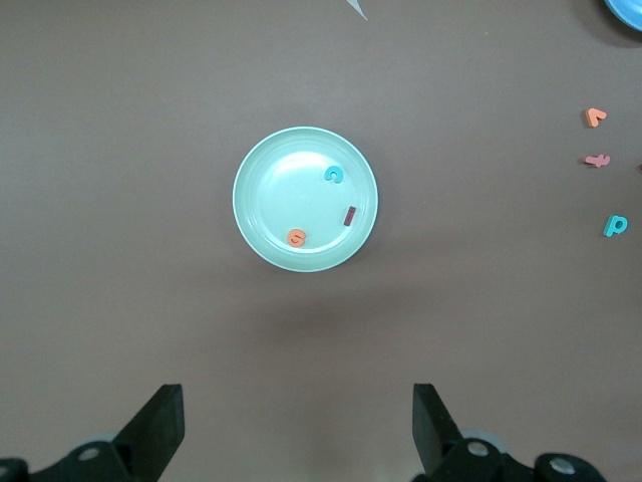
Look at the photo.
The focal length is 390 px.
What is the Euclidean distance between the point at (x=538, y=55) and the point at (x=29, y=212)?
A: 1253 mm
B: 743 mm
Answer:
B
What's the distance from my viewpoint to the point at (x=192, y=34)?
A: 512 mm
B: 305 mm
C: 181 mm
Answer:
A
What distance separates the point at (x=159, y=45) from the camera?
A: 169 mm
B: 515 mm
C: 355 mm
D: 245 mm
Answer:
B
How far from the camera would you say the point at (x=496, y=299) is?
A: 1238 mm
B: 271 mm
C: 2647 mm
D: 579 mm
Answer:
D
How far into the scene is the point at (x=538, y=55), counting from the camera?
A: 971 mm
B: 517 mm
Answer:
B
